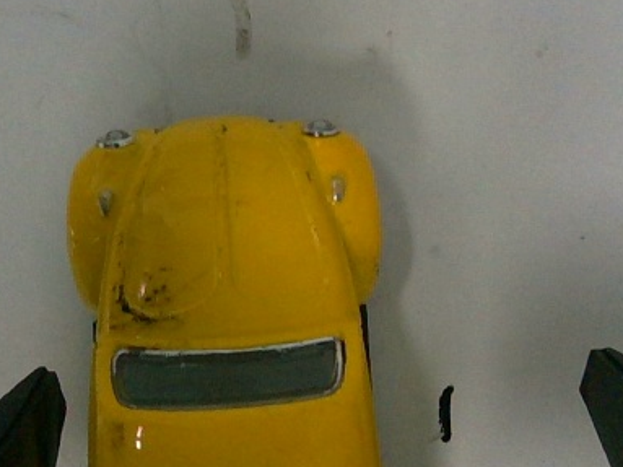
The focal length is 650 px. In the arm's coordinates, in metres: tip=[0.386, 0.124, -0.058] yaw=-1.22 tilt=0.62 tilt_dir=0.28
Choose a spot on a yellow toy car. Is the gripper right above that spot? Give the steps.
Yellow toy car: at (226, 231)
Where the gripper would land: (293, 372)
Gap right in the picture: about -0.011 m
Gap up in the picture: about 0.020 m
Picture right, in the arm's axes = (cos(yaw), sin(yaw)) = (cos(-1.22), sin(-1.22)) = (0.344, -0.939)
Picture up, in the arm's axes = (-sin(yaw), cos(yaw)) = (0.939, 0.344)
Move = gap right * picture right + gap up * picture up = -0.011 * (0.344, -0.939) + 0.020 * (0.939, 0.344) = (0.015, 0.017) m
Target = tip + move = (0.386, 0.124) + (0.015, 0.017) = (0.401, 0.141) m
Distance to move = sqrt(0.015^2 + 0.017^2) = 0.023 m
Lined up (within 0.02 m)? 0.023 >= 0.02, so no
